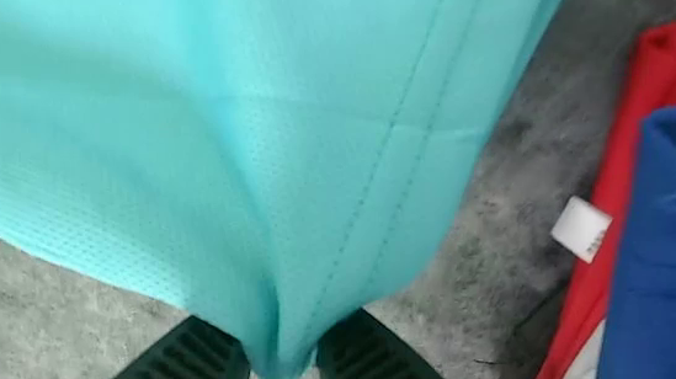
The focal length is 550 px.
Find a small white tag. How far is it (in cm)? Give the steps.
Pixel: (580, 229)
Edges: (569, 250), (594, 207)
Size in the image = sqrt((594 - 569)^2 + (250 - 207)^2) = 50 px
Actual size ≈ 1.5 cm
Distance = focal length * actual size / size in the image = 550 * 1.5 / 50 = 16.5 cm
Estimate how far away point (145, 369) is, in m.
0.097
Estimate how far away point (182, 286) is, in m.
0.118
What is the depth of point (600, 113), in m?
0.156
